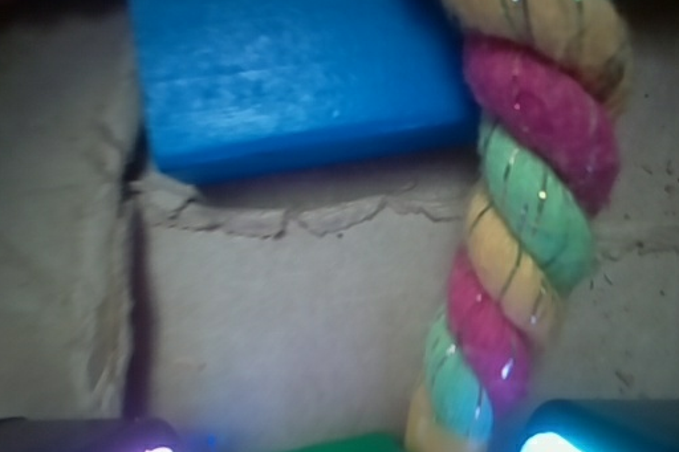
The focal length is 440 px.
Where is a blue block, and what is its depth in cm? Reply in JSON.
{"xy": [291, 74], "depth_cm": 5.4}
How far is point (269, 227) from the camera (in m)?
0.064
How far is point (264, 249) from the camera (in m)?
0.064
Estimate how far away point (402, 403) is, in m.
0.061
